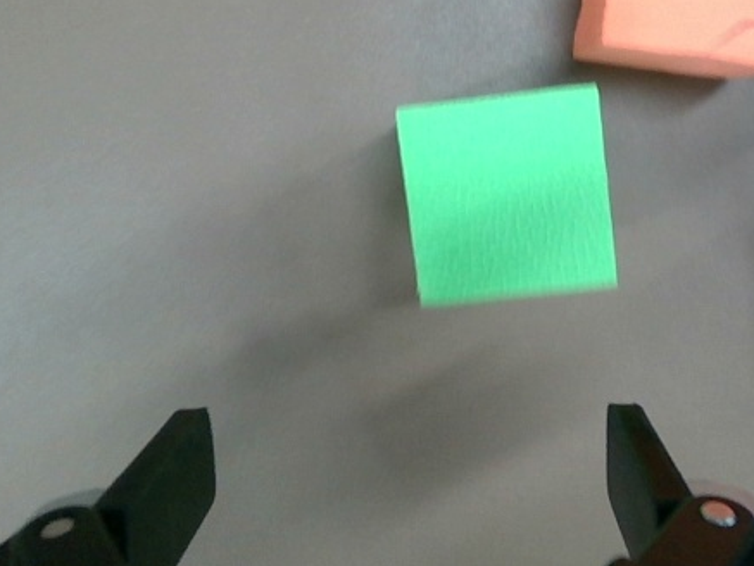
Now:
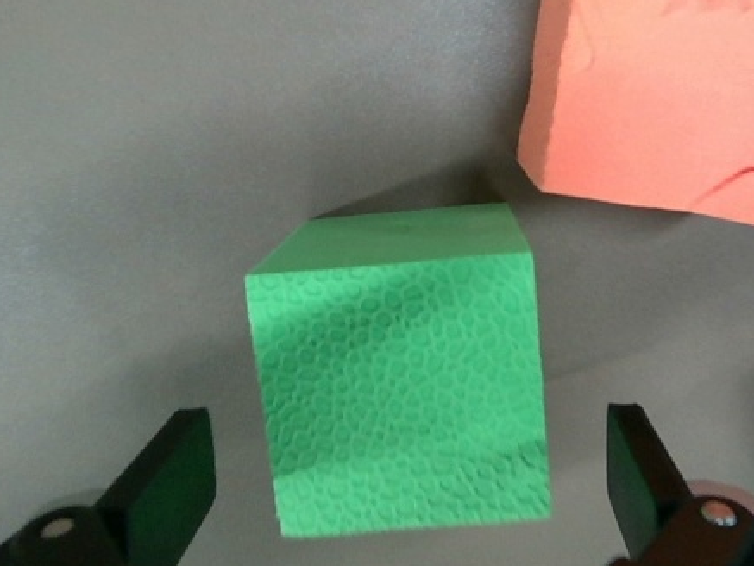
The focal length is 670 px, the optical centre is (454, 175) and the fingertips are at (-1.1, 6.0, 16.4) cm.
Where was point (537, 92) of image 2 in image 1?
out of view
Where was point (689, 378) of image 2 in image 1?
[712, 229]
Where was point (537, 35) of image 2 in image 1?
out of view
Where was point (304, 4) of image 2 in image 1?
out of view
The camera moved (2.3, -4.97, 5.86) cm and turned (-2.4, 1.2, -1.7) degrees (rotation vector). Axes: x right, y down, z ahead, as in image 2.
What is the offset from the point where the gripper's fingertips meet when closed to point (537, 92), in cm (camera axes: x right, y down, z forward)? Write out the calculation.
Match in image 1: out of view, so can't triangulate
Estimated depth ≈ 16.5 cm
Right of the camera = (x − centre x) × depth / focal length = (537 − 454) × 16.5 / 670 = 2.0 cm
Down from the camera = (y − centre y) × depth / focal length = (92 − 175) × 16.5 / 670 = -2.0 cm
From the fingertips = (right, down, depth) − fingertips = (2.0, -2.0, 16.5) − (-1.1, 6.0, 16.4) = (3.1, -8.0, 0.1) cm
Between the fingers? no
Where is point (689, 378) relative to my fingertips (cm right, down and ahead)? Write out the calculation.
Match in image 1: (712, 229)
Lens distortion: small
Without the rotation = (712, 229) rotated by (2.4, -1.2, 1.7) degrees = (694, 208)
Shift in y = 208 − 378 = -170 px
Pixels from centre = 208 − 175 = 33 px
Depth = (focal length × move down − pixels from centre × move ahead) / shift = (670 × (-4.97) − 33 × 5.86) / (-170) = (-3329.9 − 193.38) / (-170) = -3523.28 / (-170) = 20.7 cm
Right of the camera = (x − centre x) × depth / focal length = (689 − 454) × 20.7 / 670 = 7.3 cm
Down from the camera = (y − centre y) × depth / focal length = (378 − 175) × 20.7 / 670 = 6.3 cm
From the fingertips = (right, down, depth) − fingertips = (7.3, 6.3, 20.7) − (-1.1, 6.0, 16.4) = (8.4, 0.3, 4.3) cm
Between the fingers? no
